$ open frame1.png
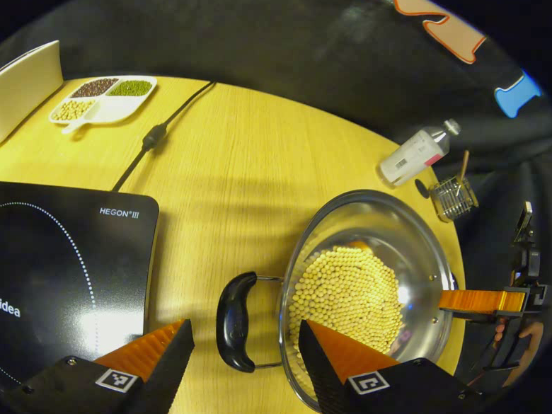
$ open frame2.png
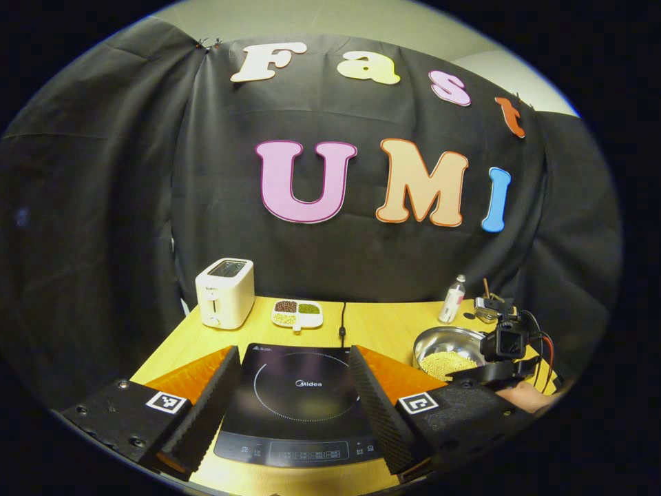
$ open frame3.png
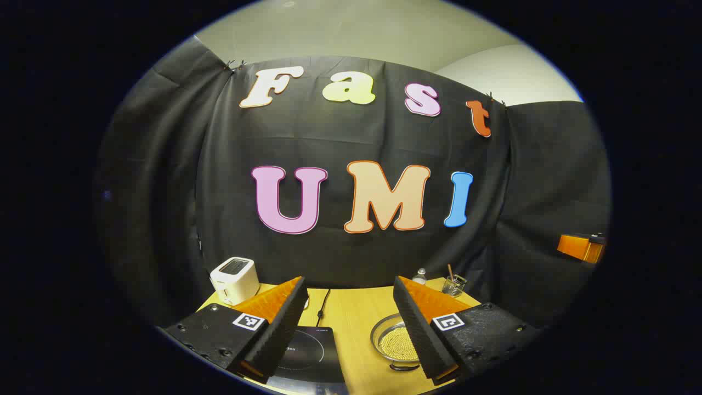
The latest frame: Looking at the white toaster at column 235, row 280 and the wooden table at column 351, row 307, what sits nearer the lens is the white toaster.
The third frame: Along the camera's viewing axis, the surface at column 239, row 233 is sixty-four centimetres out.
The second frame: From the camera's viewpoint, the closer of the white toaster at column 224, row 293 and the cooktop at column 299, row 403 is the cooktop.
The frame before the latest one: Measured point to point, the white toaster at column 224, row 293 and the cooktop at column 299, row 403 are thirty-four centimetres apart.
